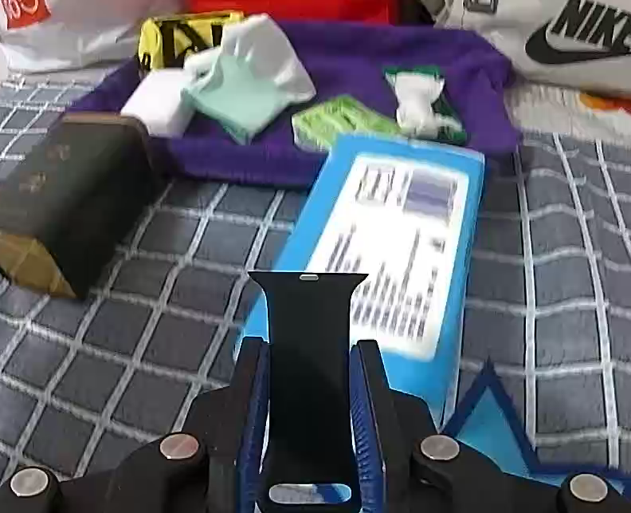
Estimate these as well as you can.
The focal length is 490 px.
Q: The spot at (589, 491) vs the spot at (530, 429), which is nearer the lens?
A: The spot at (589, 491)
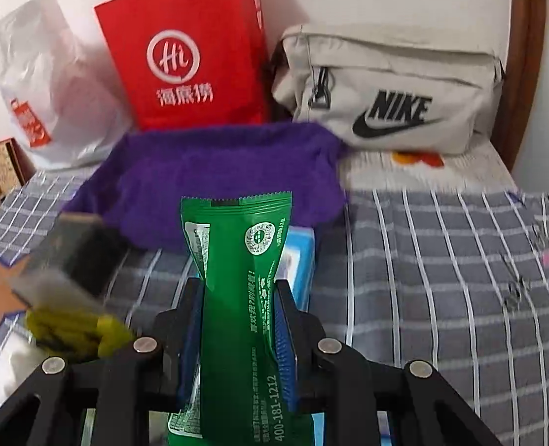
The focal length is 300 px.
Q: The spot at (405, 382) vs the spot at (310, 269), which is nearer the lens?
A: The spot at (405, 382)
